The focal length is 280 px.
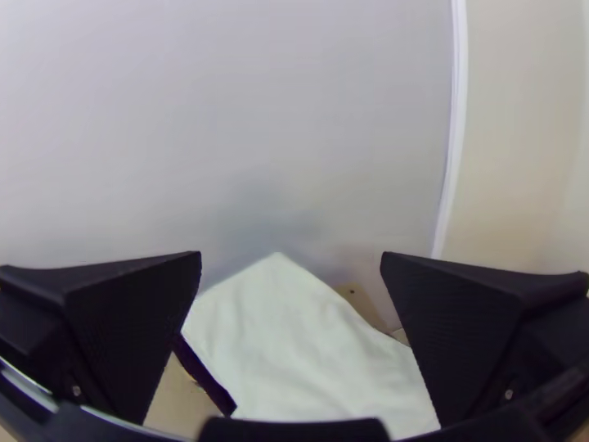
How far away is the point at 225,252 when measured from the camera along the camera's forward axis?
0.480 meters

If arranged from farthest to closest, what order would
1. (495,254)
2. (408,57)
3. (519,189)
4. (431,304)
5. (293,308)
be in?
(495,254)
(519,189)
(408,57)
(293,308)
(431,304)

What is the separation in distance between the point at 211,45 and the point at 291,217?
0.303 metres

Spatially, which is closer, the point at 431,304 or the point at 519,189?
the point at 431,304

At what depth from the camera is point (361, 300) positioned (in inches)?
16.12

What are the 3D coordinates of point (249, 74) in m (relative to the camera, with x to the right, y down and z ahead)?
(-0.063, -0.198, 0.344)

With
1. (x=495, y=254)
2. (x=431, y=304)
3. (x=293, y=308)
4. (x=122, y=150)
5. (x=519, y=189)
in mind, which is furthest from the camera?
(x=495, y=254)

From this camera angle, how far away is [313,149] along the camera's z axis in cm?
43.0

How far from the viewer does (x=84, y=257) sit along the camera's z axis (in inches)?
16.03

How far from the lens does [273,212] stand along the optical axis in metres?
0.468

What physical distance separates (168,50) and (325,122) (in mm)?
255

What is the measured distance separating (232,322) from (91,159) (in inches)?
12.21

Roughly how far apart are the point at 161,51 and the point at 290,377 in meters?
0.414

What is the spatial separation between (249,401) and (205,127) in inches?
13.60

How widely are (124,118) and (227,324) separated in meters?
0.305

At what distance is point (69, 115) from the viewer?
0.287m

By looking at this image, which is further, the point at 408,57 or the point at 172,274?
the point at 408,57

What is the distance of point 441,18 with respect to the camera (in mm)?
360

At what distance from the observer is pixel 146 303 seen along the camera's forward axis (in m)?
0.068

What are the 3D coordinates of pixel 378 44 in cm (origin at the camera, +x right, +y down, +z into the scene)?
(13.4, -27.4, 36.5)

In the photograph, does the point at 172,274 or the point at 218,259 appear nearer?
the point at 172,274

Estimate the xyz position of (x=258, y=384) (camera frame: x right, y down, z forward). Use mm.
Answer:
(-35, 164, 245)

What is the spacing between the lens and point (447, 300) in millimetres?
66
